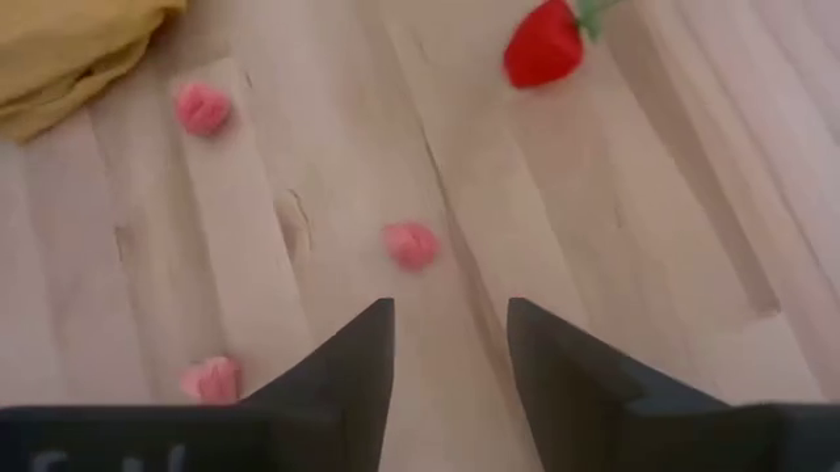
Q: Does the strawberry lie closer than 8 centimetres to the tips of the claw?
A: No.
